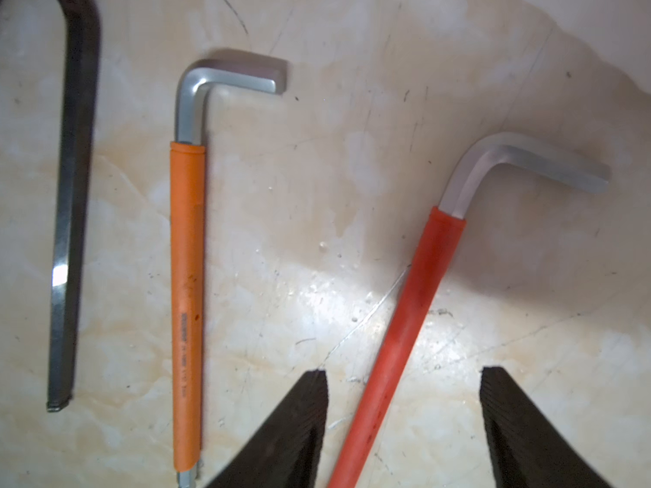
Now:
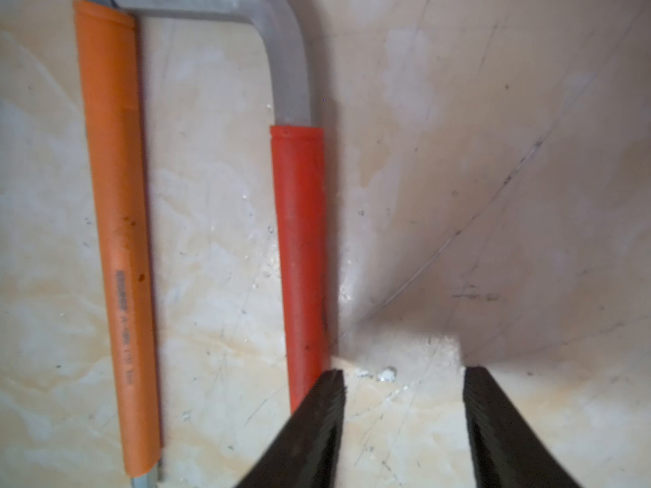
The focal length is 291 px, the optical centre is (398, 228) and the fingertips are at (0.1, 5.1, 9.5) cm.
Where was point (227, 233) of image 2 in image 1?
[246, 277]
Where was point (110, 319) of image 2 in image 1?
[173, 348]
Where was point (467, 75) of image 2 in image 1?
[401, 156]
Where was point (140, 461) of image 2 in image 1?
[187, 460]
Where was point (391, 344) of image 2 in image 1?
[371, 354]
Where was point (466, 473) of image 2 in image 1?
[445, 463]
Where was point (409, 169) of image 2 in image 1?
[369, 222]
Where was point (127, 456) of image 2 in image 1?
[177, 455]
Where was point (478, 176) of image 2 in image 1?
[419, 223]
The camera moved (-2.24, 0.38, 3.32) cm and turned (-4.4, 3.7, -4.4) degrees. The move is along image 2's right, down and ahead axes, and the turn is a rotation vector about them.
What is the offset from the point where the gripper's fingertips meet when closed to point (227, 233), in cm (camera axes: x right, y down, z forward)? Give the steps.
In image 1: (246, 277)
Lens distortion: small, but non-square pixels can throw off triangulation
Estimated depth ≈ 9.6 cm
Right of the camera = (x - centre x) × depth / focal length = (227 - 398) × 9.6 / 291 = -5.6 cm
Down from the camera = (y - centre y) × depth / focal length = (233 - 228) × 9.6 / 291 = 0.2 cm
Offset = (right, down, depth) - fingertips = (-5.6, 0.2, 9.6) - (0.1, 5.1, 9.5) = (-5.7, -4.9, 0.1) cm
Is that point where the fingertips would close? no
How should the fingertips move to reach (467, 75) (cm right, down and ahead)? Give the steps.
In image 1: (401, 156)
Lens distortion: small
With the camera's turn undone = (401, 156) rotated by (4.4, -3.7, 4.4) degrees = (389, 131)
Shift in x = 389 - 467 = -78 px
Pixels from centre = 389 - 398 = -9 px
Depth = (focal length × move right - pixels from centre × move ahead) / shift = (291 × (-2.24) - (-9) × 3.32) / (-78) = (-651.84 - (-29.88)) / (-78) = -621.96 / (-78) = 8.0 cm
Right of the camera ≈ 1.9 cm
Down from the camera ≈ -3.9 cm
Offset = (right, down, depth) - fingertips = (1.9, -3.9, 8.0) - (0.1, 5.1, 9.5) = (1.8, -9.0, -1.5) cm
Is that point where the fingertips would close? no
